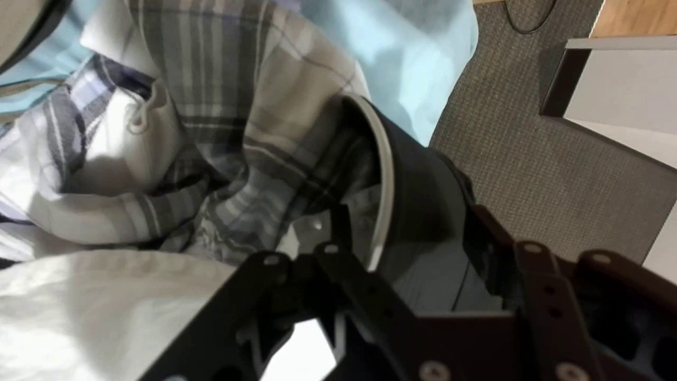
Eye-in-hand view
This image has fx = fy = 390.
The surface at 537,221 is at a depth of 1.654 m.
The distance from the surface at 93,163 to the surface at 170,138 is 0.041 m.
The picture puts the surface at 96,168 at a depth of 0.202 m.
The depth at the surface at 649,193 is 1.934 m.
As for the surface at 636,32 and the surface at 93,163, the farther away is the surface at 636,32.
